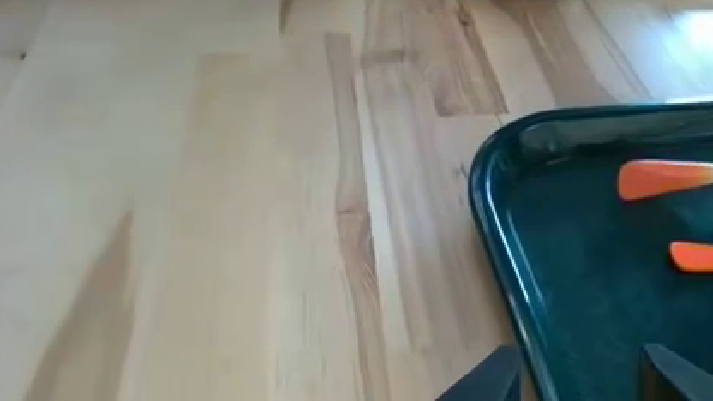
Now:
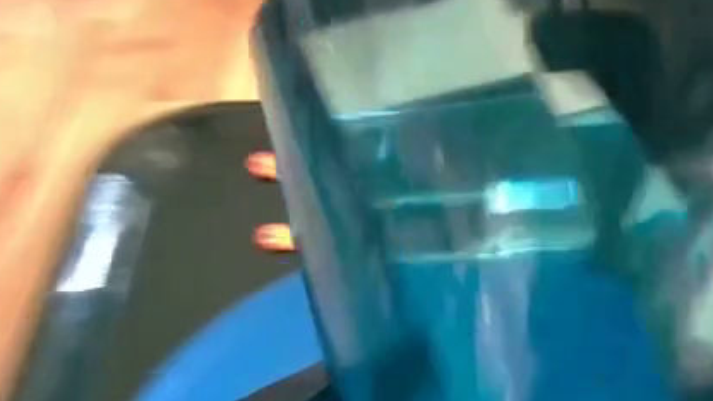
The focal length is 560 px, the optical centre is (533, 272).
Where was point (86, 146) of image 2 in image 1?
[406, 170]
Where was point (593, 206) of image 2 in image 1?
out of view
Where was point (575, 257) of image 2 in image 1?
out of view
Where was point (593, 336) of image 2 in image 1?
out of view
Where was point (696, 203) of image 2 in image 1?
out of view
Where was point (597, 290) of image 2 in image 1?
out of view
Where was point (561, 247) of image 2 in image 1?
out of view
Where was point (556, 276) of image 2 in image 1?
out of view
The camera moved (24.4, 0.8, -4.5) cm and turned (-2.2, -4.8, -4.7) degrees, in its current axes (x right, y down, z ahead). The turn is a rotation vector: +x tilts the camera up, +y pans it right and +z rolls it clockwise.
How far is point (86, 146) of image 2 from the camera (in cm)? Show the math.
In image 1: (406, 170)
Lens distortion: too large to triangulate
Estimated depth ≈ 34.7 cm
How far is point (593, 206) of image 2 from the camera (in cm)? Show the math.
In image 1: out of view, so can't triangulate
Estimated depth ≈ 6.9 cm
